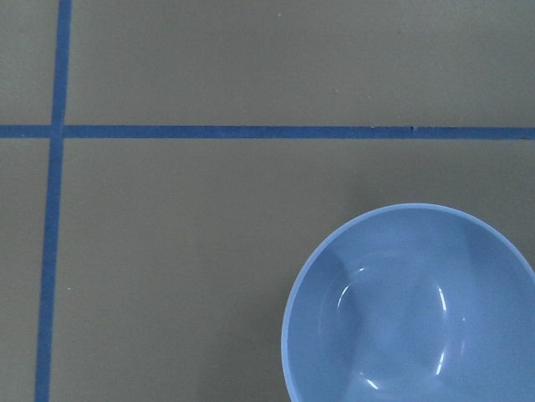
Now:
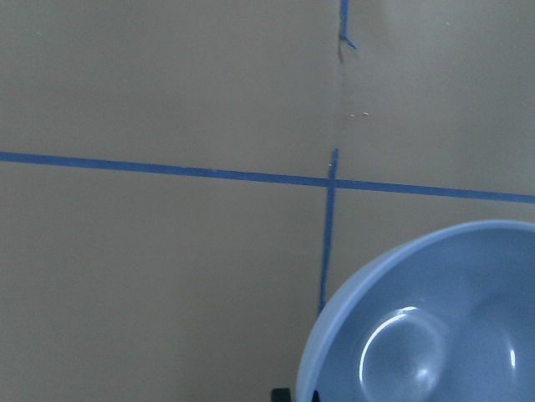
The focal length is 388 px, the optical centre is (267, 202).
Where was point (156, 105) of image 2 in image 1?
[328, 43]
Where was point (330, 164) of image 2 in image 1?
out of view
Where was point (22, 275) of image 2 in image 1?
[169, 295]
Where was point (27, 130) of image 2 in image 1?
[157, 92]
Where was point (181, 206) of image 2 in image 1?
[378, 181]
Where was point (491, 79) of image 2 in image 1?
out of view
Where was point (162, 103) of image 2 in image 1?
[335, 39]
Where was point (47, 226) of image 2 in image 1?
[197, 224]
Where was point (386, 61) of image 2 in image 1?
out of view
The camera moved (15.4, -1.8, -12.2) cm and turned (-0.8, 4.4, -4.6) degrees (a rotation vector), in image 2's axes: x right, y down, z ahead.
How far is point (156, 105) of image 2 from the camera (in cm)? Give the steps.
Match in image 1: (328, 43)
Lens distortion: small
With the camera's turn undone = (328, 43) rotated by (0.8, -4.4, 4.6) degrees = (311, 43)
Disparity in x = 311 - 156 = 155 px
Pixels from centre = 311 - 267 = 44 px
Depth = (focal length × move right - pixels from centre × move ahead) / disparity = (388 × 15.4 - 44 × (-12.2)) / 155 = (5975.2 - (-536.8)) / 155 = 6512 / 155 = 42.0 cm
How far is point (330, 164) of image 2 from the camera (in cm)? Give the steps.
Match in image 1: out of view, so can't triangulate
Estimated depth ≈ 44.1 cm
